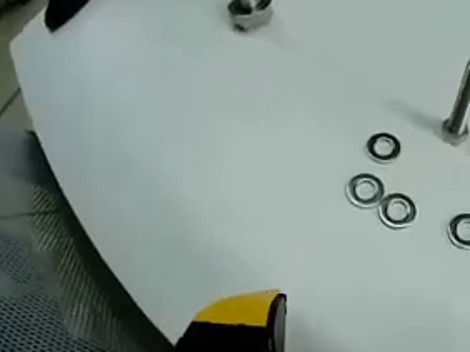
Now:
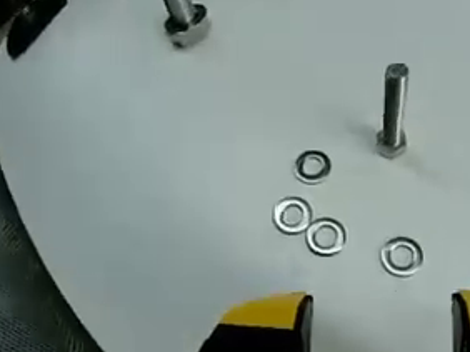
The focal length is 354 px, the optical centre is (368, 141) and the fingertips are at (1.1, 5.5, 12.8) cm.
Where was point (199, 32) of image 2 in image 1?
[262, 18]
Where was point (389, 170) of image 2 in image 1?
[454, 155]
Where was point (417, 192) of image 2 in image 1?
out of view
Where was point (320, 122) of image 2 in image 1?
[386, 109]
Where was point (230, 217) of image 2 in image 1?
[303, 191]
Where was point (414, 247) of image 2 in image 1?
out of view
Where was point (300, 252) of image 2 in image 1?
[373, 224]
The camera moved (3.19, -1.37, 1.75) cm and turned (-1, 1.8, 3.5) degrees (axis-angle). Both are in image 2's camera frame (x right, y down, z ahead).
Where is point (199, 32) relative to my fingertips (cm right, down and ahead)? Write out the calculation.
Match in image 1: (262, 18)
Lens distortion: too large to triangulate
Depth ~ 23.7 cm
Right of the camera ~ -12.9 cm
Down from the camera ~ -8.3 cm
From the fingertips = (right, down, depth) - fingertips = (-12.9, -8.3, 23.7) - (1.1, 5.5, 12.8) = (-14.0, -13.8, 10.9) cm
Between the fingers? no
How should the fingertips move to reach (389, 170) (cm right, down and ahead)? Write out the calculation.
Match in image 1: (454, 155)
Lens distortion: small
With the camera's turn undone = (454, 155) rotated by (1, -1.8, -3.5) degrees = (443, 144)
Parallax in x = 443 - 389 = 54 px
Pixels from centre = 443 - 368 = 75 px
Depth = (focal length * move right - pixels from centre * move ahead) / parallax = (354 * 3.19 - 75 * 1.75) / 54 = (1129.26 - 131.25) / 54 = 998.01 / 54 = 18.5 cm
Right of the camera = (x - centre x) * depth / focal length = (389 - 368) * 18.5 / 354 = 1.1 cm
Down from the camera = (y - centre y) * depth / focal length = (170 - 141) * 18.5 / 354 = 1.5 cm
From the fingertips = (right, down, depth) - fingertips = (1.1, 1.5, 18.5) - (1.1, 5.5, 12.8) = (0.0, -4.0, 5.7) cm
Between the fingers? no
